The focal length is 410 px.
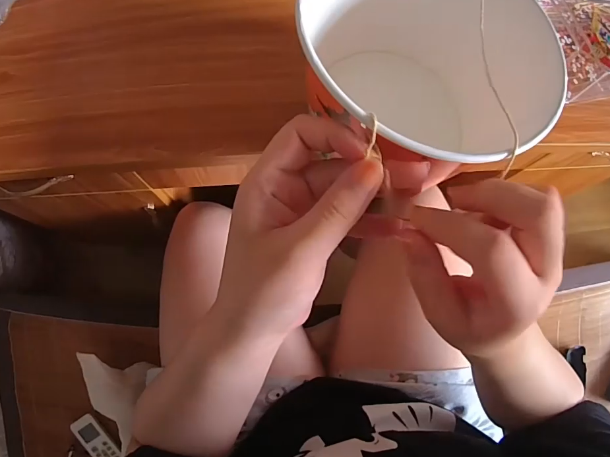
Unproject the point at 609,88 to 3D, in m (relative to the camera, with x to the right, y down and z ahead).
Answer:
(0.355, -0.154, 0.350)

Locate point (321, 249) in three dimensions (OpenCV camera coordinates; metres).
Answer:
(0.008, 0.010, 0.192)

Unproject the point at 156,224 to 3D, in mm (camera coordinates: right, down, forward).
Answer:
(-228, -2, 595)

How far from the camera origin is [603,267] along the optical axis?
0.710 m

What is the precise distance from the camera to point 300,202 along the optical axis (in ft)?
0.673

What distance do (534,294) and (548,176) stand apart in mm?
561

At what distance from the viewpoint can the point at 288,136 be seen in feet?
0.655

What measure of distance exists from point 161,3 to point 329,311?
1.517ft

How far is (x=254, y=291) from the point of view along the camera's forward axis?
198mm

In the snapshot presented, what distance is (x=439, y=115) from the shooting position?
326mm

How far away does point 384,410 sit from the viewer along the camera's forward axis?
0.411m

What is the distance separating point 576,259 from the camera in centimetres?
126.2

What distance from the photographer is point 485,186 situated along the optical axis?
16.7 cm

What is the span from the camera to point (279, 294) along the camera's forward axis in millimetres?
199
